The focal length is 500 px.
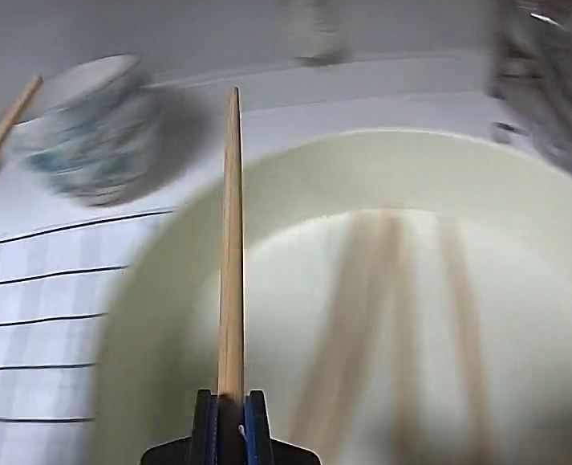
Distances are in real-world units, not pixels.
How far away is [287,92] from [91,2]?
20.3 centimetres

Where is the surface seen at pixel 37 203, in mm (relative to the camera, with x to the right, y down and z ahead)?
(-228, -32, 417)

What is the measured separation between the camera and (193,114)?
470 mm

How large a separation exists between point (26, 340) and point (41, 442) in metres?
0.083

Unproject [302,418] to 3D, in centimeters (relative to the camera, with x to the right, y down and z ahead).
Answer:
(0.9, 8.9, 22.8)

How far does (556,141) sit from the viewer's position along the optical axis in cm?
37.3

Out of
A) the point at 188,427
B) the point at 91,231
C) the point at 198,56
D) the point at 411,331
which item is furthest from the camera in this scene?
the point at 198,56

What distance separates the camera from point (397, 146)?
295 mm

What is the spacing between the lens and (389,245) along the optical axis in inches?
11.77

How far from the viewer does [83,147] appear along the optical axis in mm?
333

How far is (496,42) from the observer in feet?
1.437

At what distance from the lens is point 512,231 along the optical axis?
295 millimetres

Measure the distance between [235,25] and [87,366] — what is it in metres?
0.319

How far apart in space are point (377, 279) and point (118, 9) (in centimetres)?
32.8

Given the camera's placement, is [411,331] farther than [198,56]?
No

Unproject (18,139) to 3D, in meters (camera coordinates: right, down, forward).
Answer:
(-0.196, -0.075, 0.325)

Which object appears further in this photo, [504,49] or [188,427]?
[504,49]

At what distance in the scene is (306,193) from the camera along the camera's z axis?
0.306 metres

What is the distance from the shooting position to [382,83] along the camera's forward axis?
1.531 feet

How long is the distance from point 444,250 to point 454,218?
0.095 ft

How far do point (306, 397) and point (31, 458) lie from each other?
166mm

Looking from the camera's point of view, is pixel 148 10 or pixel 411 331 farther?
pixel 148 10

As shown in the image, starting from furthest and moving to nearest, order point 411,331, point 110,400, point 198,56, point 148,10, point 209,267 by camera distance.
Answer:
point 198,56, point 148,10, point 209,267, point 411,331, point 110,400
